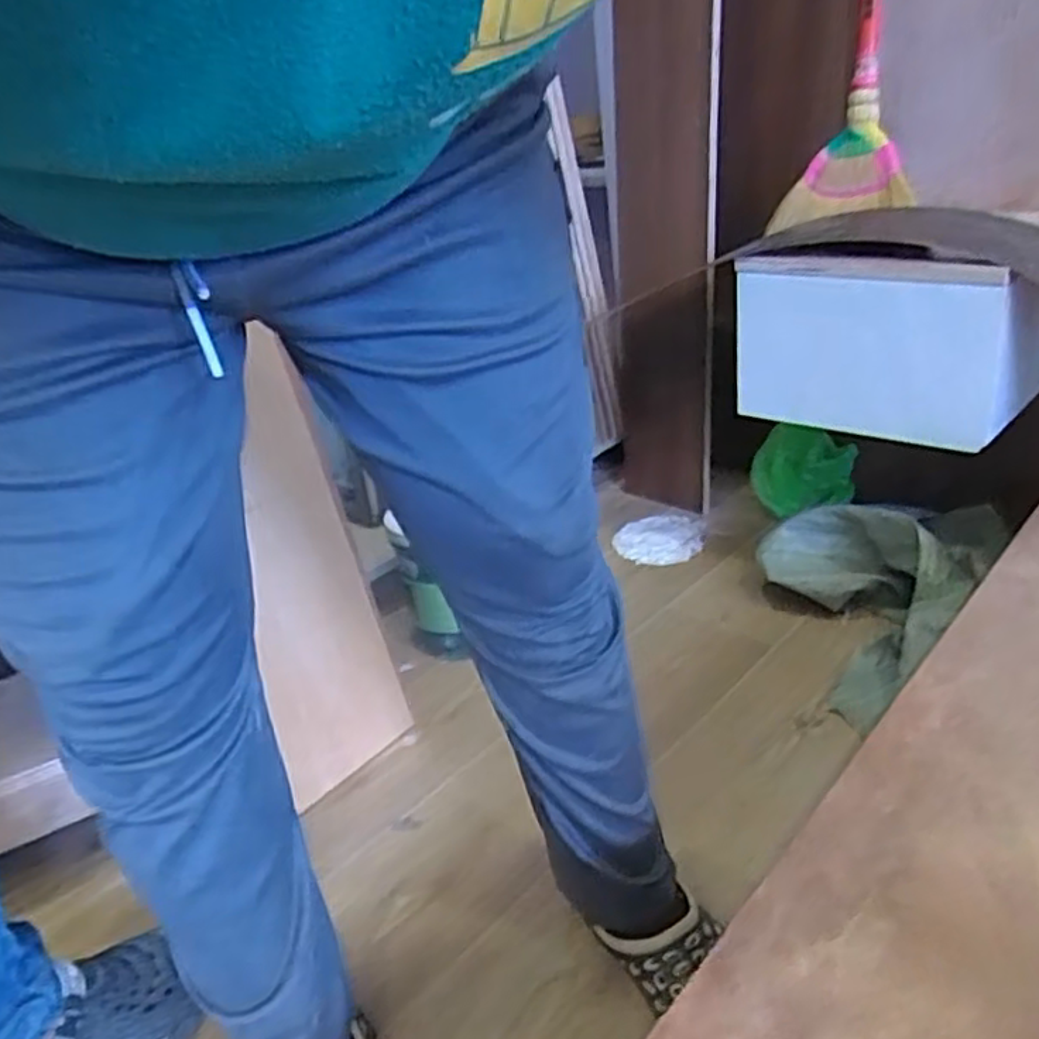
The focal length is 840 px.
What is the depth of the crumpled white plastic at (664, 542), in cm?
157.6
